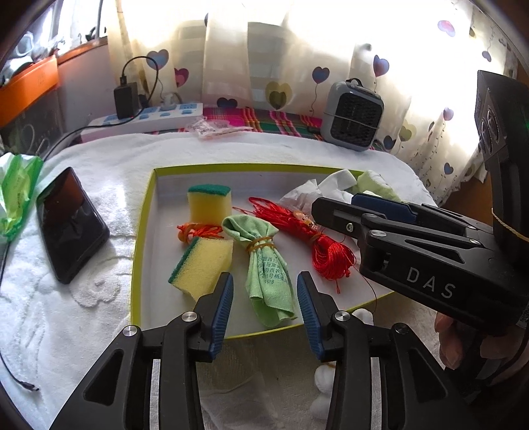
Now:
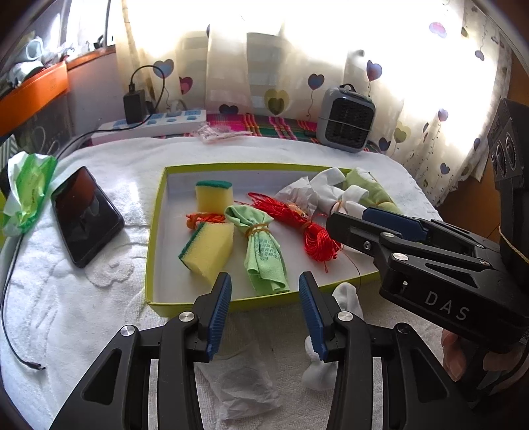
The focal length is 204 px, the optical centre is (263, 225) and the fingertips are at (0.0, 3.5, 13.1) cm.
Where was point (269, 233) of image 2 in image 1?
[274, 248]
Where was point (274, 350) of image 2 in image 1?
[280, 379]
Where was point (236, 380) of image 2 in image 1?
[239, 414]
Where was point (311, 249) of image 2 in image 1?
[321, 265]
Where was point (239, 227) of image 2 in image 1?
[239, 241]
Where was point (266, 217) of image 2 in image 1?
[270, 229]
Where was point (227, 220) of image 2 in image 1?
[225, 233]
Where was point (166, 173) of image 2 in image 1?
[155, 175]
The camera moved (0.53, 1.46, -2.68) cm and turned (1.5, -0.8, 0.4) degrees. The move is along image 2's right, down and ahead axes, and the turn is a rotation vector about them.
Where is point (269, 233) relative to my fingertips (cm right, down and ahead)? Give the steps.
Match in image 1: (274, 248)
Lens distortion: small
With the camera's turn undone = (274, 248) rotated by (-1.5, 0.8, -0.4) degrees = (277, 253)
Disparity in y = 253 - 233 = 20 px
Pixels from centre = 253 - 225 = 28 px
Depth = (focal length × move down - pixels from centre × move ahead) / disparity = (204 × 1.46 - 28 × (-2.68)) / 20 = (297.84 - (-75.04)) / 20 = 372.88 / 20 = 18.6 cm
Right of the camera = (x - centre x) × depth / focal length = (269 - 263) × 18.6 / 204 = 0.5 cm
Down from the camera = (y - centre y) × depth / focal length = (233 - 225) × 18.6 / 204 = 0.7 cm
Offset = (right, down, depth) - fingertips = (0.5, 0.7, 18.6) - (0.0, 3.5, 13.1) = (0.5, -2.8, 5.5) cm
Would closing now pinch that exact spot? no
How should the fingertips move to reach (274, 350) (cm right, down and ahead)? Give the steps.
Match in image 1: (280, 379)
Lens distortion: too large to triangulate
Depth by eye ≈ 13.7 cm
Right of the camera ≈ 0.9 cm
Down from the camera ≈ 9.8 cm
Offset = (right, down, depth) - fingertips = (0.9, 9.8, 13.7) - (0.0, 3.5, 13.1) = (0.9, 6.3, 0.6) cm
Would closing now pinch that exact spot? no
